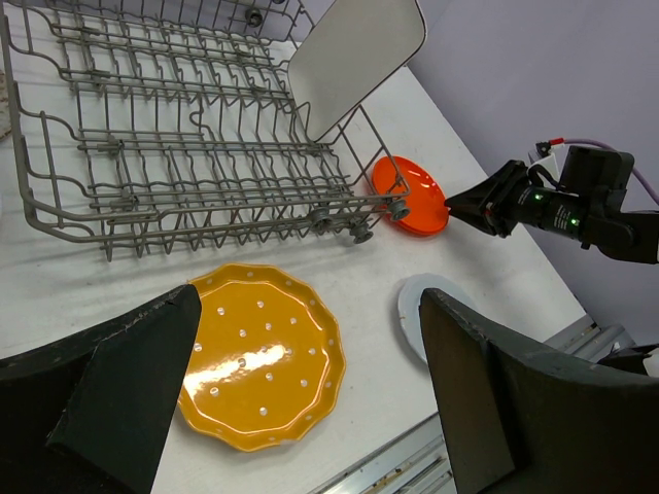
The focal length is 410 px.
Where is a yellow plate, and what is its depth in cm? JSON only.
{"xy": [266, 365], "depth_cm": 42.3}
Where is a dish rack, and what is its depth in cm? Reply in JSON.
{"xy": [163, 139], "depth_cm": 52.2}
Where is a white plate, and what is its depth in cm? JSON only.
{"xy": [362, 40], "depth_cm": 54.6}
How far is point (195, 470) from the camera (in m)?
0.354
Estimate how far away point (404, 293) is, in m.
0.549
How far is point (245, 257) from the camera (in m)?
0.489
